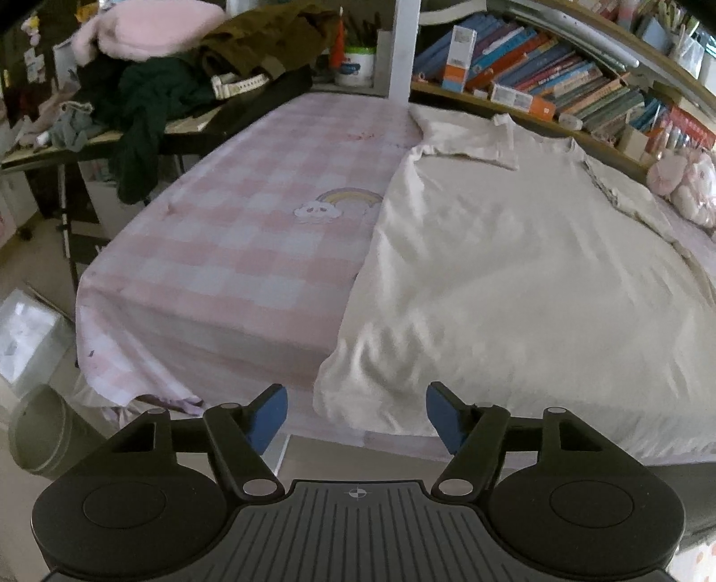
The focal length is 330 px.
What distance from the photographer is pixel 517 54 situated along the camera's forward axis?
48.6cm

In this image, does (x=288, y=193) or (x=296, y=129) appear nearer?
(x=288, y=193)

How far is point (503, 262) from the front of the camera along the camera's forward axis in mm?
245

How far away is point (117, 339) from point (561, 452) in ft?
1.04

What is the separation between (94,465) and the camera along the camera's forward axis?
5.3cm

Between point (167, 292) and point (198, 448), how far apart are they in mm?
155

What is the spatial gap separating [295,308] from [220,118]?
0.38 metres

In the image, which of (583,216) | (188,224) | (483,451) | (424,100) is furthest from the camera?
(424,100)

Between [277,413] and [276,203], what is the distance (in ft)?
0.69

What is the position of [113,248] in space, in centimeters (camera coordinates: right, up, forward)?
(-20.8, 5.1, 22.5)

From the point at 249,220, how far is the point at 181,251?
62 mm

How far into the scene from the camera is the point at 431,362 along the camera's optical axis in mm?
178

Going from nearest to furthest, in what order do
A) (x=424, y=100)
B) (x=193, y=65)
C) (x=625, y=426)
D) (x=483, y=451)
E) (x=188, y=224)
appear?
(x=483, y=451), (x=625, y=426), (x=188, y=224), (x=193, y=65), (x=424, y=100)

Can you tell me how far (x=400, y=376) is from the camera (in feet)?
0.58

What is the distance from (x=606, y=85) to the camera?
463mm

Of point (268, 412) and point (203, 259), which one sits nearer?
point (268, 412)

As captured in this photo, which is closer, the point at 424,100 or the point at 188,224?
the point at 188,224

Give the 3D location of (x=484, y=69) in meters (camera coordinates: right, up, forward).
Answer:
(0.259, 0.498, 0.530)

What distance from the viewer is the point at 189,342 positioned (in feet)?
0.68

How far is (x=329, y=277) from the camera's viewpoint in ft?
0.72

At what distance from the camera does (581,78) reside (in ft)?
1.56

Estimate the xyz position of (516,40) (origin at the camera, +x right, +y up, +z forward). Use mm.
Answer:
(320, 549, 464)

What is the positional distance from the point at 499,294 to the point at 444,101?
589mm
